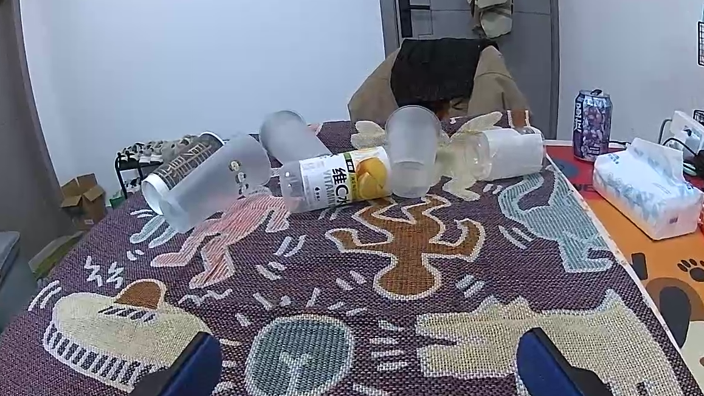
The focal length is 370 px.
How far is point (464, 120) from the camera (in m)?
0.61
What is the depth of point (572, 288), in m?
0.28
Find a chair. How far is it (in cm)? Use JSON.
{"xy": [441, 76], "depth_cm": 102.1}
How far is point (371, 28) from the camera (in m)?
1.65
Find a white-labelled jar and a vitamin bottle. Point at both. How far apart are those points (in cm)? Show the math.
White-labelled jar: pixel (508, 155), depth ≈ 45.7 cm
Vitamin bottle: pixel (338, 179), depth ≈ 42.4 cm
Gap in the image plane ≈ 22.0 cm
Depth gap = 45.7 − 42.4 = 3.3 cm
Distance = √(gap in the image plane² + depth gap²) = √(22.0² + 3.3²) = 22.2 cm
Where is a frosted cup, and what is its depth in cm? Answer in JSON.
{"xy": [216, 191], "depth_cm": 46.2}
